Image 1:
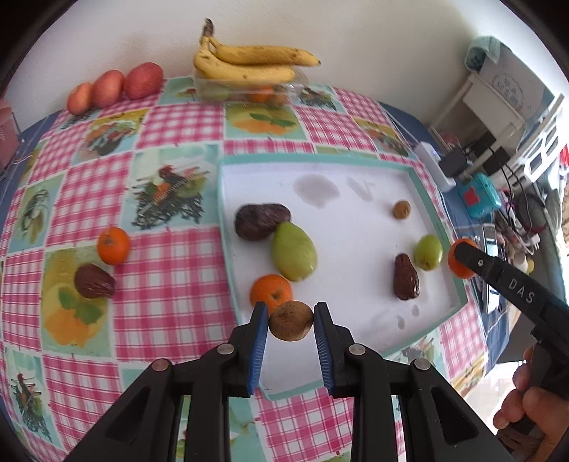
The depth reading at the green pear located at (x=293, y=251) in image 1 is 17.5 cm.
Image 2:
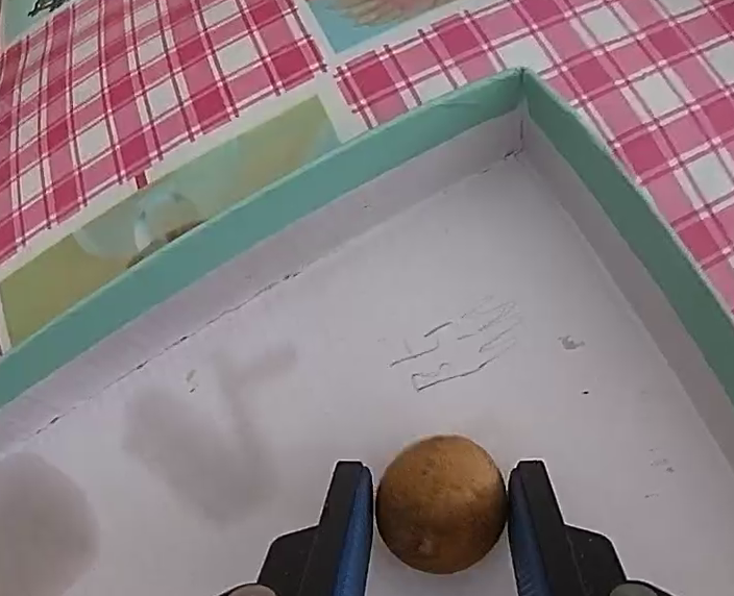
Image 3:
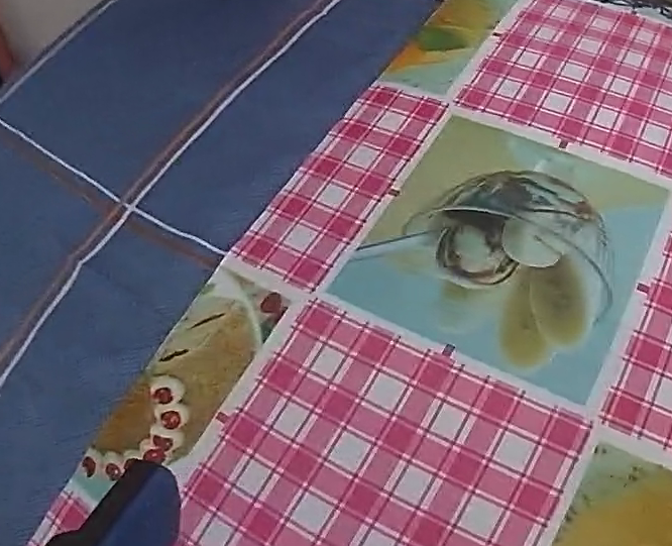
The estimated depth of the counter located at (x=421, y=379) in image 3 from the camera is 22.2 cm.
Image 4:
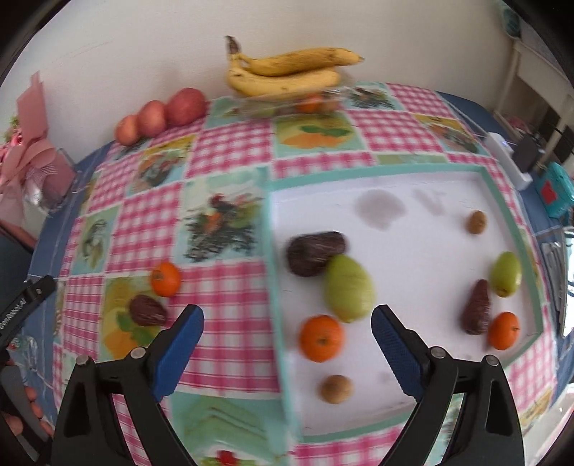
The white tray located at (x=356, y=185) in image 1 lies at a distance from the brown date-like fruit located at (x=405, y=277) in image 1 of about 13.7 cm.
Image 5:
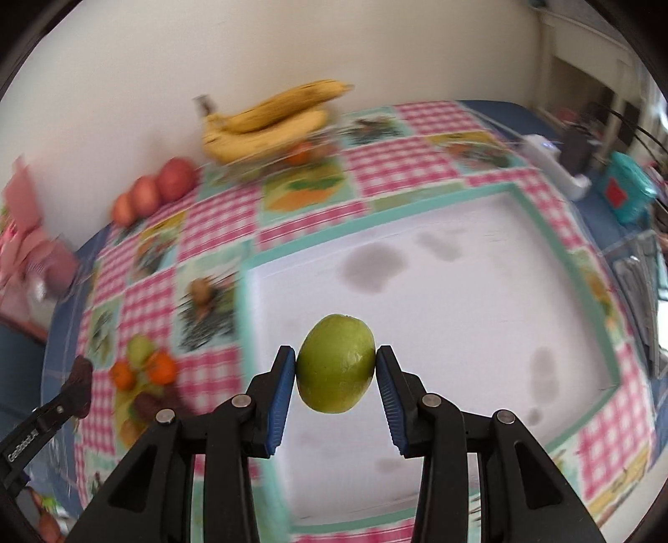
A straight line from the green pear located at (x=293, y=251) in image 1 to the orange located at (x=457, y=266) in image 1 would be 15.0 cm long.
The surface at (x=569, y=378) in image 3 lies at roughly 20.9 cm from the camera.
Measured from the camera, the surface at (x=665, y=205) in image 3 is 24.0 cm away.
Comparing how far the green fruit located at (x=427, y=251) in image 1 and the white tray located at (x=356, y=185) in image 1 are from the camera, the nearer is the green fruit.
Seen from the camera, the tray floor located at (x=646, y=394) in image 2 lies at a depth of 12.5 cm.
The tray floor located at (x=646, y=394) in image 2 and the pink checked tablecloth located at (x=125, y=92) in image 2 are 17.1 cm apart.
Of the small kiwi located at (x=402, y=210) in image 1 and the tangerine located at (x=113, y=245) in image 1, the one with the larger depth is the small kiwi.
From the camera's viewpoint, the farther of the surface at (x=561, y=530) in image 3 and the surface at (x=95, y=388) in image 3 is the surface at (x=95, y=388) in image 3.
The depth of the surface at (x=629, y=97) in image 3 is 27.4 cm.
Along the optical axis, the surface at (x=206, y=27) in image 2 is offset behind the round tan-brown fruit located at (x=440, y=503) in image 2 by 8.1 cm.
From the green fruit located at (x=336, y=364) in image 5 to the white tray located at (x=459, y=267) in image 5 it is 15.5 cm.
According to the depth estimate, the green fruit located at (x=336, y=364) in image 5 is 10.3 cm from the camera.
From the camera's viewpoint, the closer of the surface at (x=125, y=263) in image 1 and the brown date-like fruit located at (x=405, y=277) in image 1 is the surface at (x=125, y=263) in image 1.
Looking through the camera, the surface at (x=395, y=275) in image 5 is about 21.4 cm away.
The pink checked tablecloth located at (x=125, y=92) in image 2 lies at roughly 18.5 cm from the camera.
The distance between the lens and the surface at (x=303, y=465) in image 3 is 21.3 cm.
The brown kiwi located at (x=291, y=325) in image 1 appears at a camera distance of 11.6 cm.
